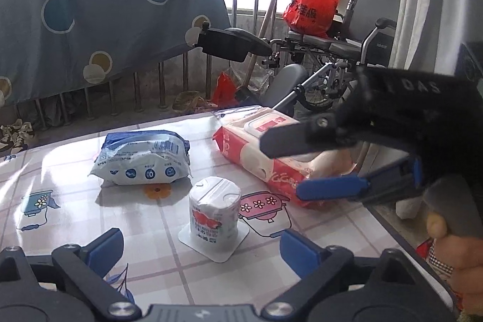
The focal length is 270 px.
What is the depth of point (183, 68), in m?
1.444
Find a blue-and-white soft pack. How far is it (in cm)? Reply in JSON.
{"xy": [142, 160], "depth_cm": 32.7}
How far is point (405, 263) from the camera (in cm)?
6.8
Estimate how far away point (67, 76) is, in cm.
117.1
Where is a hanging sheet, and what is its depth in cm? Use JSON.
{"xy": [74, 23], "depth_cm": 103.2}
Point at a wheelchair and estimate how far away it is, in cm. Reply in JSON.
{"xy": [324, 48], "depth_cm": 93.7}
